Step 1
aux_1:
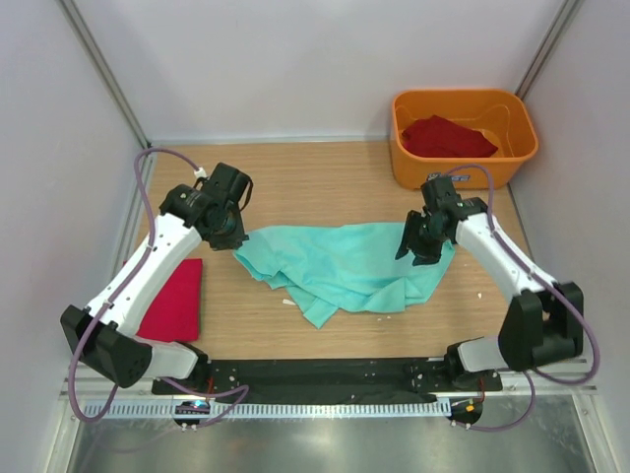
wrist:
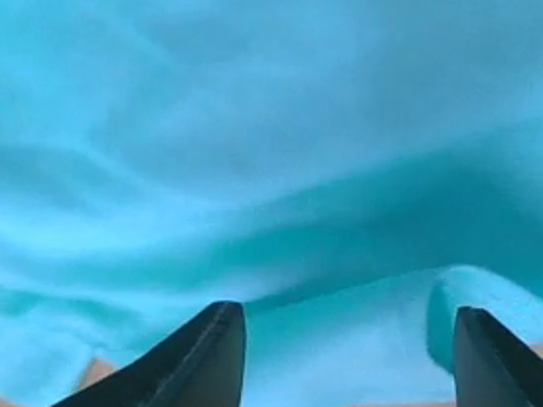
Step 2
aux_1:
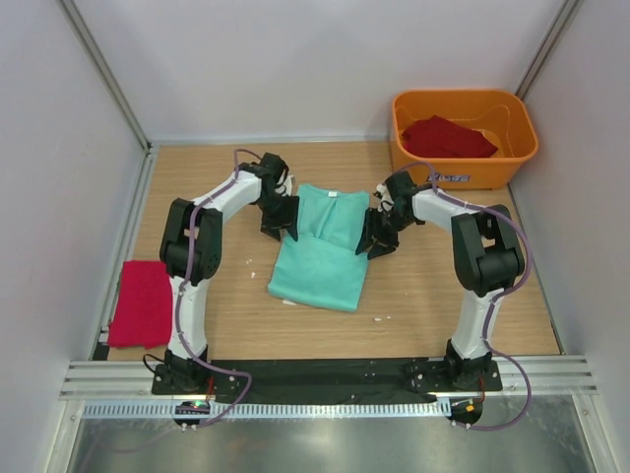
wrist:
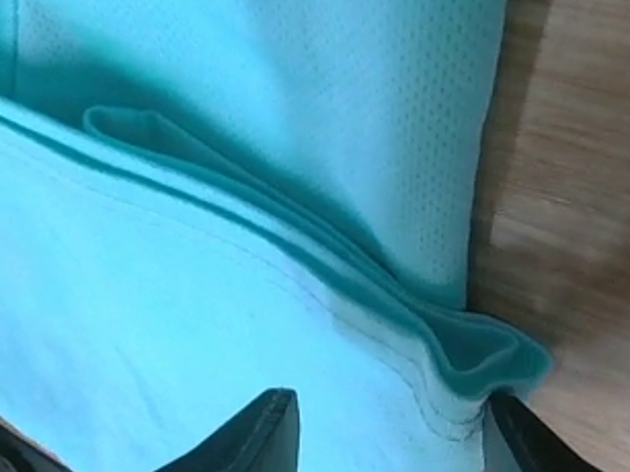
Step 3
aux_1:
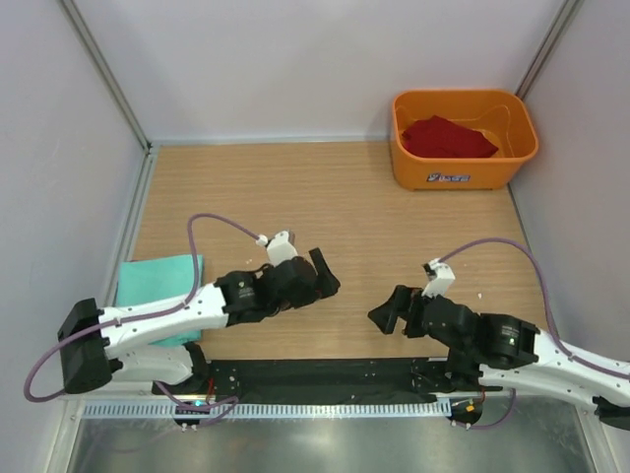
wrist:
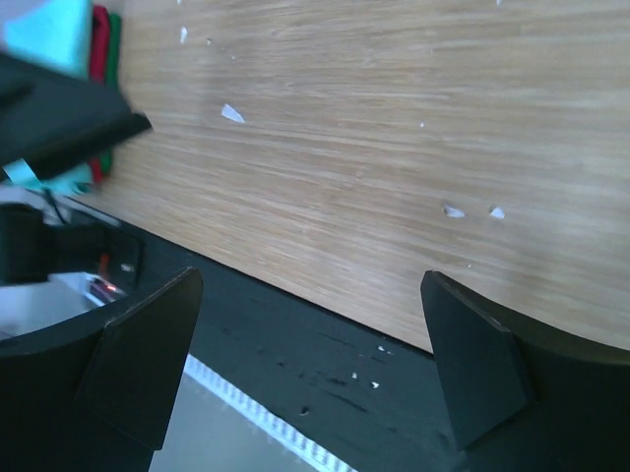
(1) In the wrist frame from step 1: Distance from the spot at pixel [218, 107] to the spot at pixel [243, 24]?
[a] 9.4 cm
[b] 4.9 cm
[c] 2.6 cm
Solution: [c]
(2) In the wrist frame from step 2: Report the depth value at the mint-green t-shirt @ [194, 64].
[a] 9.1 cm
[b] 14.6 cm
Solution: [b]
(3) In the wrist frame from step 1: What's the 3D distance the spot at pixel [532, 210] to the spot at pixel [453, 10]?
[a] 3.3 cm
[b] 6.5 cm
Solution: [b]
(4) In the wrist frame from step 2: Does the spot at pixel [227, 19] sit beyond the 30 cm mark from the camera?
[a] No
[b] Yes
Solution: [a]
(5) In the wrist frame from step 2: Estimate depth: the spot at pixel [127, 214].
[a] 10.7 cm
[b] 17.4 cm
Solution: [b]
